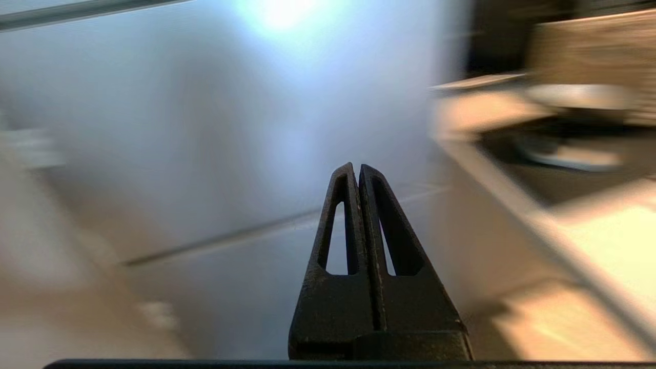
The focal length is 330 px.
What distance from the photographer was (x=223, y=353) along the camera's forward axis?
0.790 m

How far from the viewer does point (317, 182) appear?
61.3 cm
